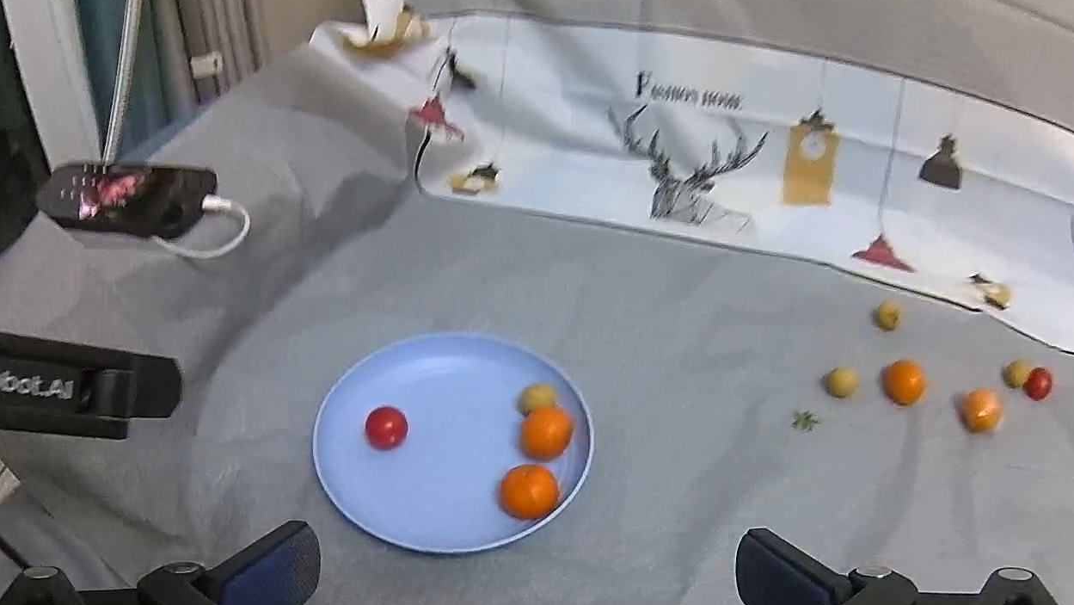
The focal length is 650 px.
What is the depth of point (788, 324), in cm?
57.0
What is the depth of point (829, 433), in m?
0.478
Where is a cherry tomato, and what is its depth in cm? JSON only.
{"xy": [385, 429], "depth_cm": 44.9}
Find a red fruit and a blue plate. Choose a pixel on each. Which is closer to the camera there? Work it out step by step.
Red fruit: pixel (1040, 382), depth ≈ 49.3 cm
Blue plate: pixel (423, 495), depth ≈ 43.4 cm
Depths: 43.4 < 49.3
Answer: blue plate
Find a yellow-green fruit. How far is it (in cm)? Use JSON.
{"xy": [838, 382], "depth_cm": 50.5}
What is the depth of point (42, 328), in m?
0.313
